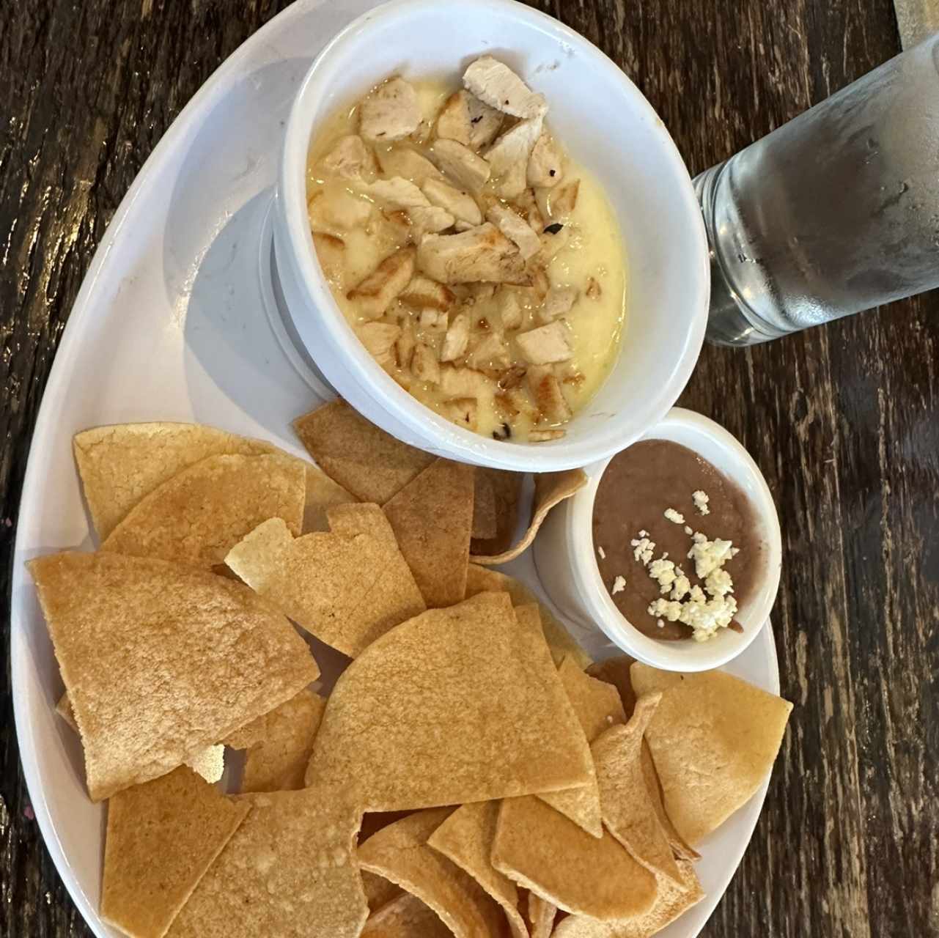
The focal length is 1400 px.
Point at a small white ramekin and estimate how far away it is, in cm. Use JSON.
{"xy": [591, 590], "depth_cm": 38.2}
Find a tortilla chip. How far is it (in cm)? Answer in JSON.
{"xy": [160, 660], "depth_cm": 35.2}
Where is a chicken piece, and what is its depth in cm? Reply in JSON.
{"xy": [471, 257], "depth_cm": 35.2}
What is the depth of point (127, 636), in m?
0.348
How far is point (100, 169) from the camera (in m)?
0.375
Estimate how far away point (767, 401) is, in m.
0.448
